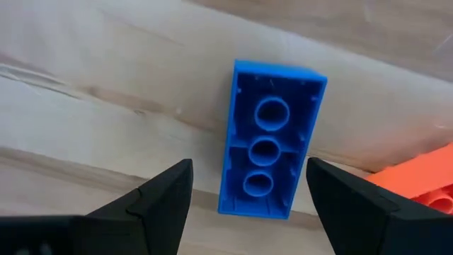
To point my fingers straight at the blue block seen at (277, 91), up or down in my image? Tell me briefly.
Head up to aim at the blue block seen at (277, 91).
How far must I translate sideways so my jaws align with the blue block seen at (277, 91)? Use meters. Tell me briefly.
It comes to 0.008 m to the right.
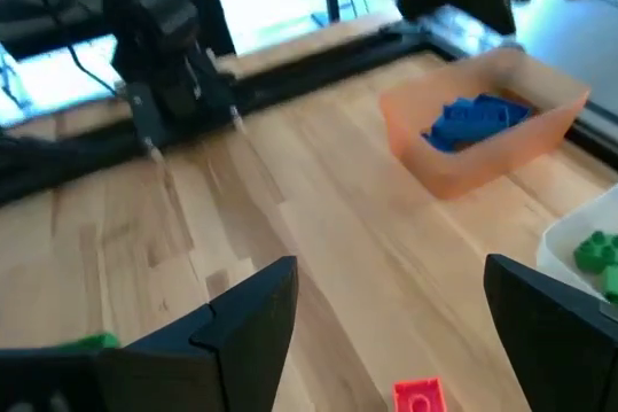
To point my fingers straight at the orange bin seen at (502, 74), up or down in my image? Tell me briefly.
Head up to aim at the orange bin seen at (502, 74).
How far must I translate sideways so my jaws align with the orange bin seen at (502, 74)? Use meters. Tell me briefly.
It comes to 0.163 m to the right.
